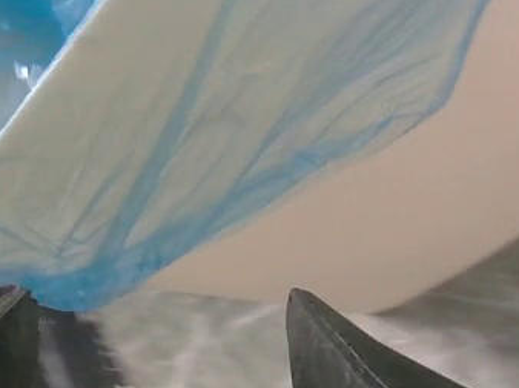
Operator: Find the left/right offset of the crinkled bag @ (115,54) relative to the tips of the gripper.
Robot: Left: 0.8 centimetres.
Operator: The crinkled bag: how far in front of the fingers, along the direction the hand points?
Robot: 1.9 centimetres.
